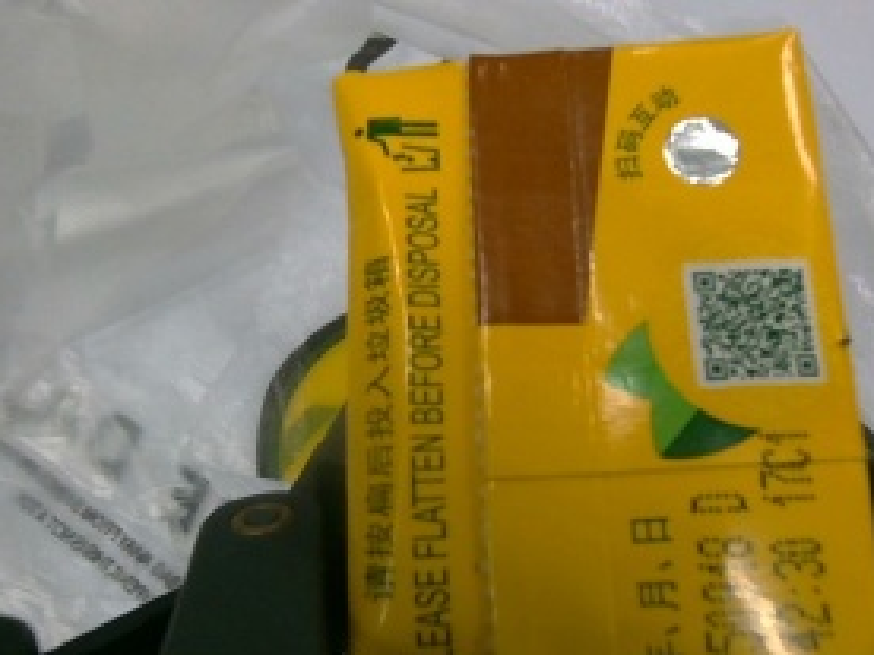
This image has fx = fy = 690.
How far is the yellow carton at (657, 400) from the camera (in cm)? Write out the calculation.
Real size ~ 5.1 cm
Edge pixels: (350, 411), (853, 393)
Size in pixels = sqrt((853 - 350)**2 + (411 - 393)**2) = 503 px
Distance = focal length * real size / size in pixels = 690 * 5.1 / 503 = 7.0 cm
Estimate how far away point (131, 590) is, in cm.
16.3
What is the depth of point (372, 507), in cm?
7.0
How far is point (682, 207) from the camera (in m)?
0.071
